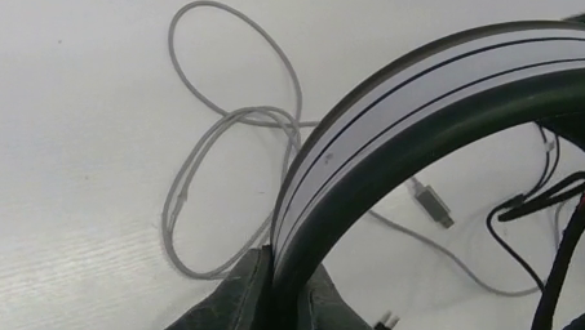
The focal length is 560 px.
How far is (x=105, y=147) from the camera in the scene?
0.49 m

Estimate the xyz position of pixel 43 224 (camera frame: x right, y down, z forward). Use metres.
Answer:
(-0.202, 0.049, 0.455)

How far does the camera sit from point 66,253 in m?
0.45

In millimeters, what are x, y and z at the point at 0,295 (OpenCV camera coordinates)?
(-226, 102, 432)

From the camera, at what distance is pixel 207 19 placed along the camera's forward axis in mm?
548

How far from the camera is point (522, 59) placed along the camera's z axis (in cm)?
10.7

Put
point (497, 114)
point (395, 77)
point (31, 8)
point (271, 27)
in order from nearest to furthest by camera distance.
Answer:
point (497, 114) < point (395, 77) < point (31, 8) < point (271, 27)

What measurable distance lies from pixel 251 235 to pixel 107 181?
13.2 cm

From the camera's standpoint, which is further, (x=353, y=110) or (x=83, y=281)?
(x=83, y=281)

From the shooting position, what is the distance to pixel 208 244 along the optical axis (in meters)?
0.49

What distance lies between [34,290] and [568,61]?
1.437 ft

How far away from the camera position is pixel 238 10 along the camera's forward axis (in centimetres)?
56.0

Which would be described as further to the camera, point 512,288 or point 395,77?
point 512,288

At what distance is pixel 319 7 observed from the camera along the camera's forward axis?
1.936ft

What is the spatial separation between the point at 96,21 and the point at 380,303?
1.205 ft

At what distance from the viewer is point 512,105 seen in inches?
3.81

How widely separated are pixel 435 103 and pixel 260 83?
45.1cm

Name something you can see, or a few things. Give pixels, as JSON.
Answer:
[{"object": "pale cable", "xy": [207, 139]}]
